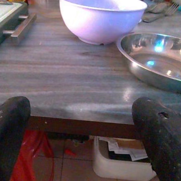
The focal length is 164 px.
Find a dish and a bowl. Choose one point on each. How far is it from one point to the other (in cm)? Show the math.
Dish: at (162, 60), depth: about 23.9 cm
Bowl: at (102, 18), depth: about 22.1 cm
Offset in the image plane: about 10.7 cm
Depth offset = 23.9 - 22.1 = 1.8 cm
Distance = sqrt(offset in the image plane^2 + depth offset^2) = sqrt(10.7^2 + 1.8^2) = 10.9 cm
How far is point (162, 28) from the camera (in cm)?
37.5
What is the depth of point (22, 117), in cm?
9.0
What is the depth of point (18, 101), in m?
0.091
